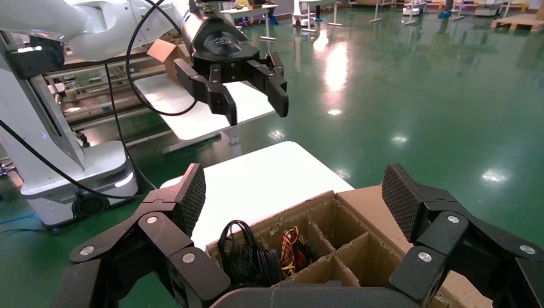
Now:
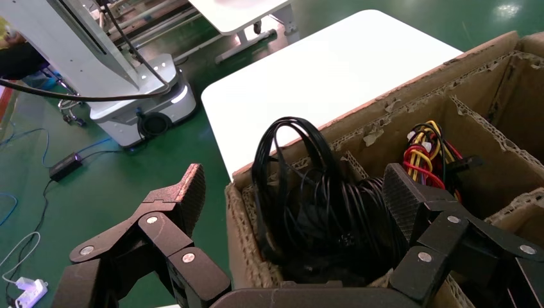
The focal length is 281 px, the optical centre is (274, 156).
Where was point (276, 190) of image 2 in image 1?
[227, 254]
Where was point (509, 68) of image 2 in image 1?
[332, 204]
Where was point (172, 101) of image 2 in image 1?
[116, 185]
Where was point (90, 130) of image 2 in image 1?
[4, 206]
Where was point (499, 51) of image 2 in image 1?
[327, 197]
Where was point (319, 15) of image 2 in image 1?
[258, 127]
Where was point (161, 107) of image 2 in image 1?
[103, 189]
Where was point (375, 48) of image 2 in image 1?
[292, 170]
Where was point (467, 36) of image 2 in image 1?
[363, 160]
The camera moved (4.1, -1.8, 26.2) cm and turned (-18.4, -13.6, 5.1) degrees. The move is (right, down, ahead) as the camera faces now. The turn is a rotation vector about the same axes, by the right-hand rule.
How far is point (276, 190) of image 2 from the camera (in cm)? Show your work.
Same point in image 1: (227, 254)
Lens distortion: small
With the camera's turn undone = (227, 254) rotated by (18.4, 13.6, -5.1) degrees = (300, 160)
Disparity in y = 160 - 190 = -30 px
Pixels from centre = 160 - 156 = 4 px
Depth = (focal length × move down - pixels from centre × move ahead) / disparity = (281 × (-1.8) - 4 × 26.2) / (-30) = (-505.8 - 104.8) / (-30) = -610.6 / (-30) = 20.4 cm
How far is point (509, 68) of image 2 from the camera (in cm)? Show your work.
Same point in image 1: (332, 204)
Lens distortion: small
With the camera's turn undone = (332, 204) rotated by (18.4, 13.6, -5.1) degrees = (407, 104)
Disparity in x = 407 - 509 = -102 px
Pixels from centre = 407 - 274 = 133 px
Depth = (focal length × move right - pixels from centre × move ahead) / disparity = (281 × 4.1 - 133 × 26.2) / (-102) = (1152.1 - 3484.6) / (-102) = -2332.5 / (-102) = 22.9 cm
